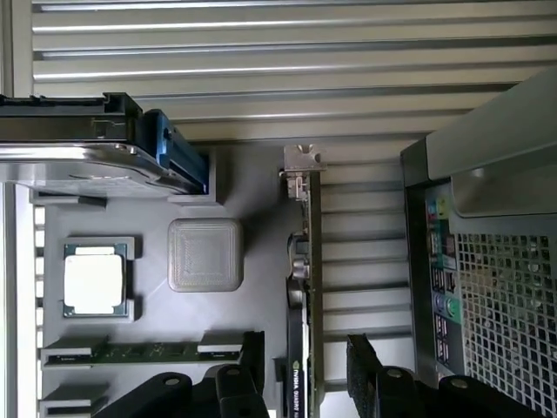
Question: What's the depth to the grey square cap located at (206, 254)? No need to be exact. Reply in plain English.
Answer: Looks like 13 centimetres.

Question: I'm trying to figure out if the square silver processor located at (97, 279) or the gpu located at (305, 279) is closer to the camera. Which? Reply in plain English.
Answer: The gpu is in front.

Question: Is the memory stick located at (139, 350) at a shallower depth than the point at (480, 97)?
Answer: yes

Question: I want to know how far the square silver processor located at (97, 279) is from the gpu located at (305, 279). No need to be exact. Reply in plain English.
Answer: Close to 16 centimetres.

